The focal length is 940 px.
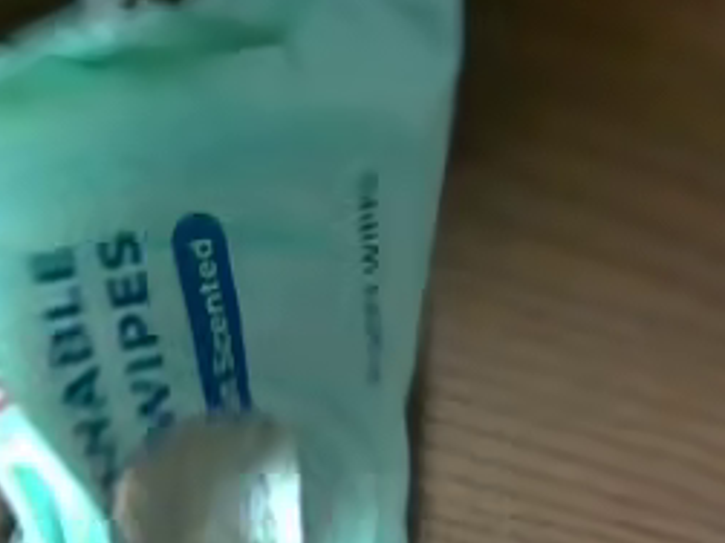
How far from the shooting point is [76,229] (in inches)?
3.66

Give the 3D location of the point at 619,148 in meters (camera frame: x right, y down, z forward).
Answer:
(0.029, -0.015, 0.122)

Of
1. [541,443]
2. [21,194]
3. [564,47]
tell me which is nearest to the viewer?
[21,194]

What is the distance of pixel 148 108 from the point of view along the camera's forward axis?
3.75 inches

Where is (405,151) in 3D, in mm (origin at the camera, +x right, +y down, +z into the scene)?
(4, -13, 110)

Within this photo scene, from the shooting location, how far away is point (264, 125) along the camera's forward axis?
0.101 meters

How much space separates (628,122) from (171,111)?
0.056 metres

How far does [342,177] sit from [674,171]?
0.140 feet

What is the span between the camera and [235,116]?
9.9 centimetres

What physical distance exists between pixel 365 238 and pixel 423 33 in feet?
0.076

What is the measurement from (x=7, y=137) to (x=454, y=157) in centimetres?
5.4

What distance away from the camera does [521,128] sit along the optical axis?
119mm

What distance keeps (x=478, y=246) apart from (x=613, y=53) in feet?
0.088

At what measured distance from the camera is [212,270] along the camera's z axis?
10.1 centimetres

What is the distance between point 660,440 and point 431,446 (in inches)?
1.21

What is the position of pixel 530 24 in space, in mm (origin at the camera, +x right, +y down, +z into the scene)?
(18, -28, 114)

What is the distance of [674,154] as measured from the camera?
12.4 cm

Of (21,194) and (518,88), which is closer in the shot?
(21,194)

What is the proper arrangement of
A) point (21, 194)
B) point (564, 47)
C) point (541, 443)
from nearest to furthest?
point (21, 194), point (564, 47), point (541, 443)

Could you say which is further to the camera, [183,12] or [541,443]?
[541,443]

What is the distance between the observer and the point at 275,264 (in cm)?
10.5

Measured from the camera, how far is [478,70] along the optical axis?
0.115 m
